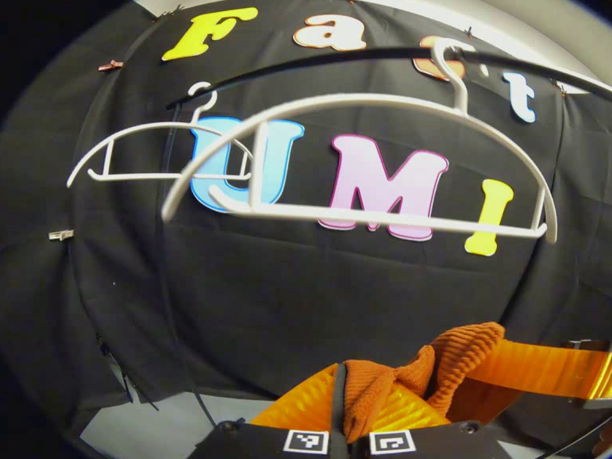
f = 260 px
In this picture, how far from the camera is the rail at 335,57 in cm? Number only.
20.8
How far is the spot at pixel 245,278 from me, looking through this camera in cm? Number only.
72.2
Which one's further back, the spot at pixel 302,329 or the spot at pixel 398,121?
spot at pixel 302,329
Guess how far the spot at pixel 454,245 is from the lens. Measure in cm. Number only.
69.5
